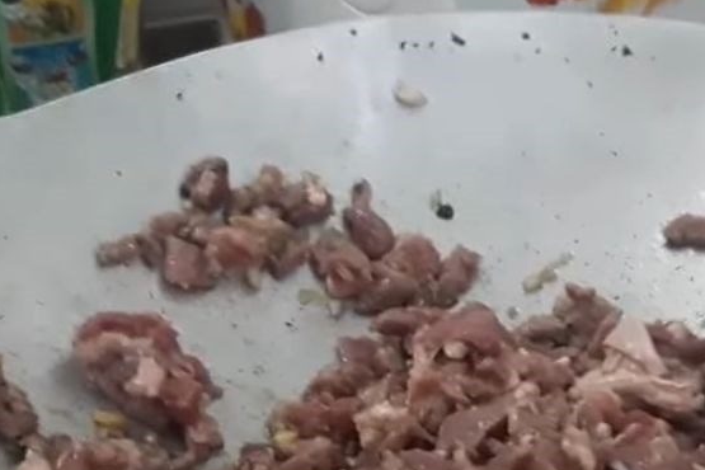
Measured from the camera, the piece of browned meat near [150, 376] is 68 cm away.
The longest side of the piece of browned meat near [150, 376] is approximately 5 cm.
